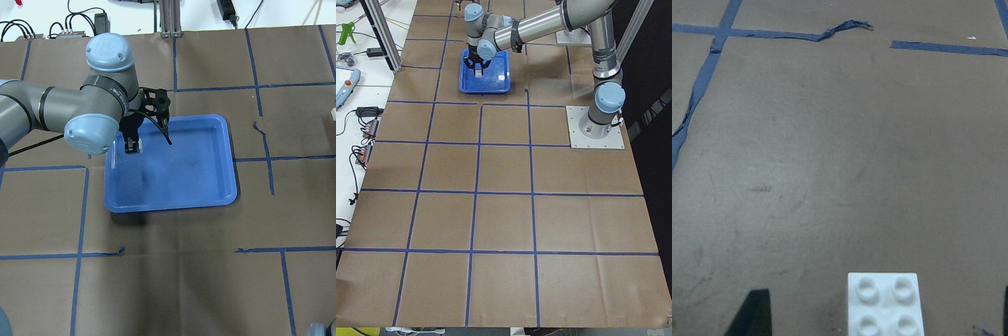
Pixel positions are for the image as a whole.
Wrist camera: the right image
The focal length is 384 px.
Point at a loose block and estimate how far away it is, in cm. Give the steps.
Location: (887, 309)
Opposite edges: (847, 315), (921, 315)
Apparent size = 921 - 847 = 74 px
Physical size ≈ 3.2 cm
Distance = focal length × physical size / apparent size = 384 × 3.2 / 74 = 16.6 cm
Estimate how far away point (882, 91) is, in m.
0.277
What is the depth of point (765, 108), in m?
0.259
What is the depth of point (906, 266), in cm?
19.9
